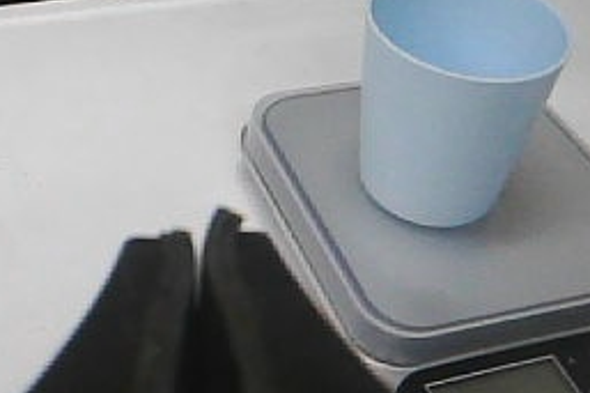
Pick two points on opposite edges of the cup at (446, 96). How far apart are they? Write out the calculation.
Real size ≈ 6.6 cm
Edges: (364, 58), (528, 135)
Size in pixels = √((528 - 364)² + (135 - 58)²) = 181 px
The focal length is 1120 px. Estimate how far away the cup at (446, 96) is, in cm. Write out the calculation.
Distance from the camera = focal length × real size / size in pixels = 1120 × 6.6 / 181 = 40.8 cm
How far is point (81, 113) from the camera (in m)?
0.55
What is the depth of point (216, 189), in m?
0.51
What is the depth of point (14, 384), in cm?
41.4
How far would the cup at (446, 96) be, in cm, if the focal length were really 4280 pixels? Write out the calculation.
Distance from the camera = focal length × real size / size in pixels = 4280 × 6.6 / 181 = 156.1 cm
